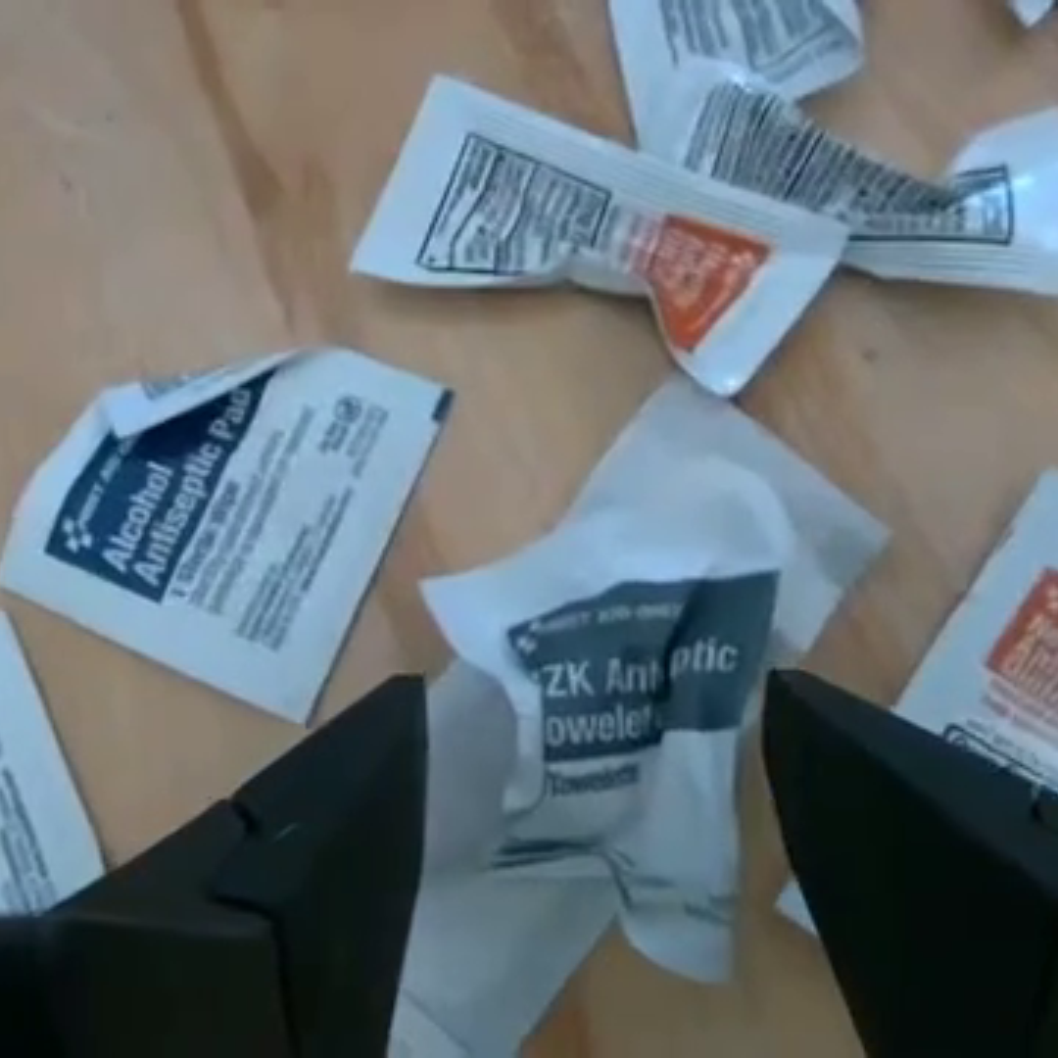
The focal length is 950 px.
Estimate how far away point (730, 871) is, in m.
0.11
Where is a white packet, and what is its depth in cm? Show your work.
Position in the image: (524, 204)
Opposite edges: (394, 171), (796, 322)
Size in pixels = √((796 - 394)² + (322 - 171)²) = 429 px
Actual size ≈ 6.1 cm
Depth = focal length · actual size / size in pixels = 950 · 6.1 / 429 = 13.5 cm
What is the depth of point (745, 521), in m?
0.12
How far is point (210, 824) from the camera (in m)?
0.07
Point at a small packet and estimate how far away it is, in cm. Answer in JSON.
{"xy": [985, 230], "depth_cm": 12.0}
